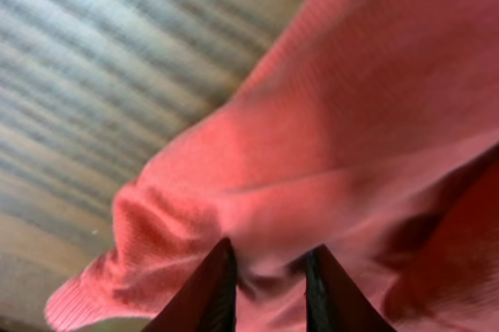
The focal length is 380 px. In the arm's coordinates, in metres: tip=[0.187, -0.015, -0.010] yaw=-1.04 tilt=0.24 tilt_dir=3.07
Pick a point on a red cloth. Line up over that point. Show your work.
Red cloth: pixel (372, 153)
Spot straight below the gripper: (270, 257)
Error right in the image ≈ 0.019 m
Error up in the image ≈ 0.039 m
Image right, in the arm's axes = (cos(yaw), sin(yaw)) = (cos(-1.04), sin(-1.04)) = (0.506, -0.862)
Image up, in the arm's axes = (-sin(yaw), cos(yaw)) = (0.862, 0.506)
Move = error right * image right + error up * image up = 0.019 * (0.506, -0.862) + 0.039 * (0.862, 0.506) = (0.043, 0.003) m
Target = tip + move = (0.187, -0.015) + (0.043, 0.003) = (0.230, -0.012) m
Length of the move = sqrt(0.043^2 + 0.003^2) = 0.043 m
Lined up already (within 0.02 m)? 0.043 >= 0.02, so no
